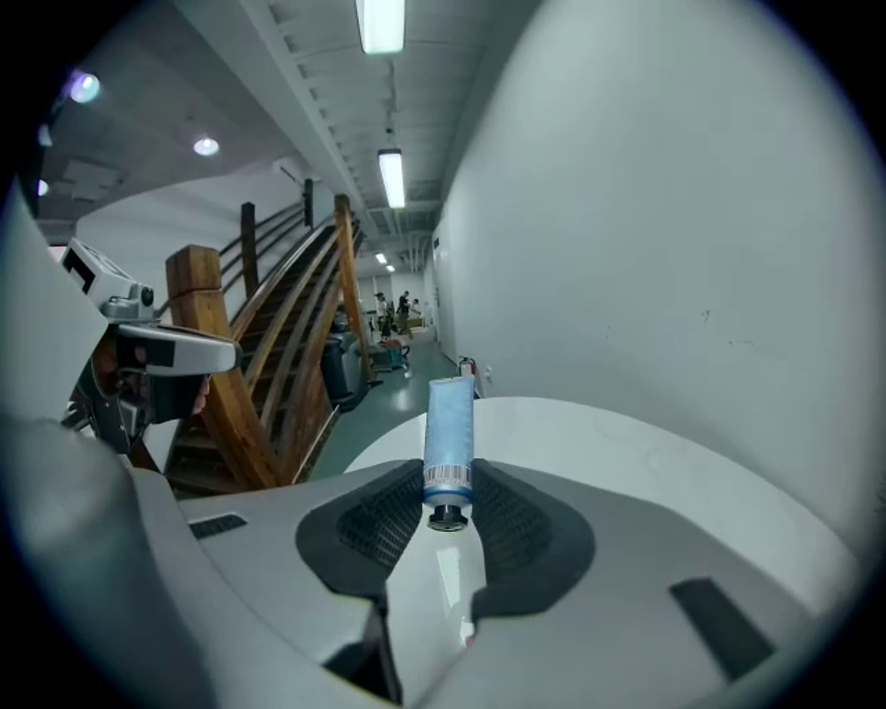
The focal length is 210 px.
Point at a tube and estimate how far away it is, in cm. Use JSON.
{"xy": [447, 432], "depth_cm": 11.9}
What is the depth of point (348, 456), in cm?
142.3
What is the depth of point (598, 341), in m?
0.524
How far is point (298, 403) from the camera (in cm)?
126.3
